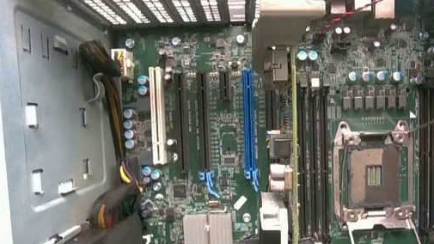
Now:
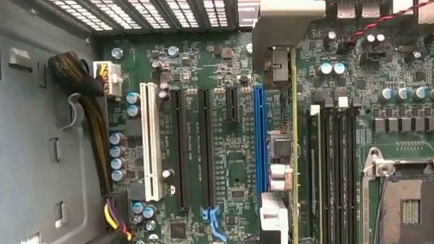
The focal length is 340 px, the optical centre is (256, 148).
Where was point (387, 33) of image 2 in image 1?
[353, 26]
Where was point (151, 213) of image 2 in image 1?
[157, 176]
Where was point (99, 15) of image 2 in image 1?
[118, 12]
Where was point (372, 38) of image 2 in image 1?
[340, 30]
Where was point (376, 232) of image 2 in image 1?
[345, 192]
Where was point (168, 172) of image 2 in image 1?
[171, 141]
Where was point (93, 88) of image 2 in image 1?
[113, 69]
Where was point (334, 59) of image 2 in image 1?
[309, 48]
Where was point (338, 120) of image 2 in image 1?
[312, 99]
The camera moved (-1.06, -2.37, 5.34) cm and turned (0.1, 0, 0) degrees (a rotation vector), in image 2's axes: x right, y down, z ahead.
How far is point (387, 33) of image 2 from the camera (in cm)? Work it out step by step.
Same point in image 1: (353, 26)
Lens distortion: small
Without the rotation = (353, 26) rotated by (-0.1, 0, 0) degrees = (353, 27)
Parallax in x = 353 − 387 = -34 px
Pixels from centre = 353 − 256 = 97 px
Depth = (focal length × move right − pixels from centre × move ahead) ÷ parallax = (340 × (-1.06) − 97 × 5.34) ÷ (-34) = (-360.4 − 517.98) ÷ (-34) = -878.38 ÷ (-34) = 25.8 cm
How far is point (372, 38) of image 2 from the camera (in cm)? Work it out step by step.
Same point in image 1: (340, 30)
Lens distortion: small
Without the rotation = (340, 30) rotated by (-0.1, 0, 0) degrees = (340, 31)
Parallax in x = 340 − 372 = -32 px
Pixels from centre = 340 − 256 = 84 px
Depth = (focal length × move right − pixels from centre × move ahead) ÷ parallax = (340 × (-1.06) − 84 × 5.34) ÷ (-32) = (-360.4 − 448.56) ÷ (-32) = -808.96 ÷ (-32) = 25.3 cm
